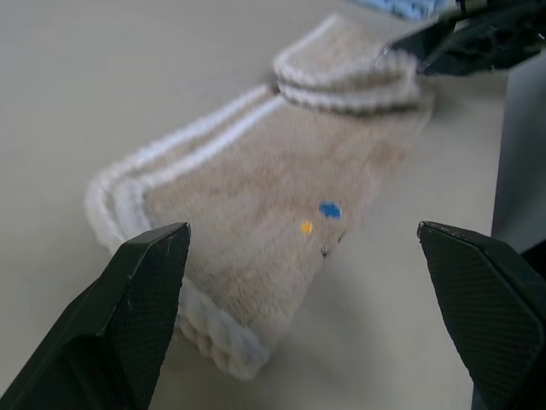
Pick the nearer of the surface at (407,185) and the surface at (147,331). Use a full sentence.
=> Comparing how far the surface at (407,185) and the surface at (147,331) are from the camera, the nearer is the surface at (147,331).
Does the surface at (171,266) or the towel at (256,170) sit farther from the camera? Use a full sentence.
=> In terms of distance to the camera, between the surface at (171,266) and the towel at (256,170) the larger belongs to the towel at (256,170).
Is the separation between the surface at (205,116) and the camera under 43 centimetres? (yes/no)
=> yes
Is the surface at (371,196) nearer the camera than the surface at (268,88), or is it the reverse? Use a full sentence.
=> For the surface at (371,196) versus the surface at (268,88), closer to the camera is the surface at (371,196).
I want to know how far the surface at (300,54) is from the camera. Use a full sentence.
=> Along the camera's viewing axis, the surface at (300,54) is 28.9 centimetres out.
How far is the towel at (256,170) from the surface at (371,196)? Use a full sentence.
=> As the crow flies, the towel at (256,170) to the surface at (371,196) is 6.7 centimetres.
